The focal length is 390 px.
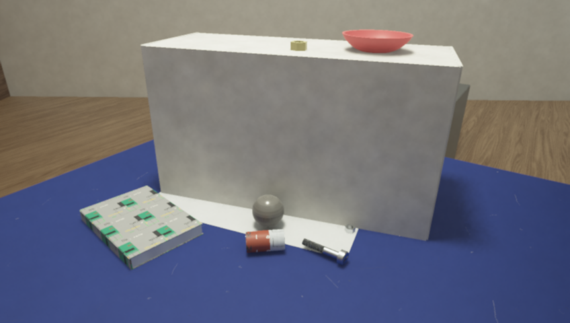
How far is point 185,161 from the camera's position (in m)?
0.74

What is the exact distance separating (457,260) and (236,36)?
1.915 feet

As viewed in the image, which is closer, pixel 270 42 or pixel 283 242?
pixel 283 242

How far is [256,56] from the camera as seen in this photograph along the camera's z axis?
618 mm

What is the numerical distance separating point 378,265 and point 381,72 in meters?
0.29

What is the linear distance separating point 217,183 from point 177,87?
0.19 metres

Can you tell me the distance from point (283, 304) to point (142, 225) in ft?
0.92

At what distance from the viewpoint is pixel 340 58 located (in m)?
0.58

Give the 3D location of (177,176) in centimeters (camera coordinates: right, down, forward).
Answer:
(-21.1, 3.0, 76.5)

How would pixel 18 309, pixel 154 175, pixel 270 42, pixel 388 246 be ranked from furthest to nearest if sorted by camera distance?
pixel 154 175 → pixel 270 42 → pixel 388 246 → pixel 18 309

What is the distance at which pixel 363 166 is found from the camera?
2.093 feet

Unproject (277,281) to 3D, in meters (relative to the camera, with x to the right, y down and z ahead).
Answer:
(-0.010, 0.174, 0.565)

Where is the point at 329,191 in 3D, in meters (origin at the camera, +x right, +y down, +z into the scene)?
(0.078, 0.052, 0.676)

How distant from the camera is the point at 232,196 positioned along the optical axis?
29.30 inches

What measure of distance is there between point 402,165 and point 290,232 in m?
0.22

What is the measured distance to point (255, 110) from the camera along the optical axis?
0.66 metres

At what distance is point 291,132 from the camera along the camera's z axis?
65.3 cm

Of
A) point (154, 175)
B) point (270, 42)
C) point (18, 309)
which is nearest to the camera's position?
point (18, 309)

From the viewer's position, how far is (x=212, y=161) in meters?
0.72

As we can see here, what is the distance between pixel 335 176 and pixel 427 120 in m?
0.17

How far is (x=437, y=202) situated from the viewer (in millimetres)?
776
